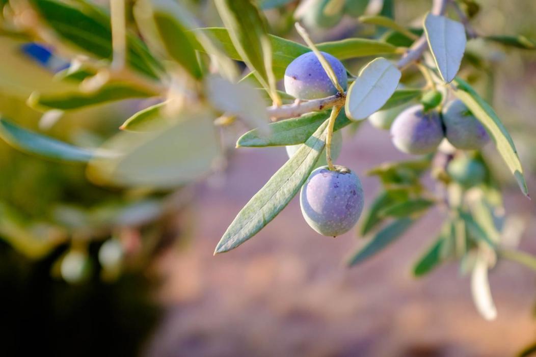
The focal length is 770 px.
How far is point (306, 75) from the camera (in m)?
0.220
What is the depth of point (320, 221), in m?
0.221
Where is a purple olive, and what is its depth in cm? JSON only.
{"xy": [331, 200], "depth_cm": 22.0}
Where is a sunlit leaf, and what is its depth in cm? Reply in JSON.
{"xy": [275, 193], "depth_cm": 22.3}
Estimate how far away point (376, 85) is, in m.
0.208
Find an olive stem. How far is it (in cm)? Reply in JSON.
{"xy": [330, 135], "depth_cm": 22.0}
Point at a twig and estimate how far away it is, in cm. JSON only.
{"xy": [305, 106], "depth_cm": 21.8}
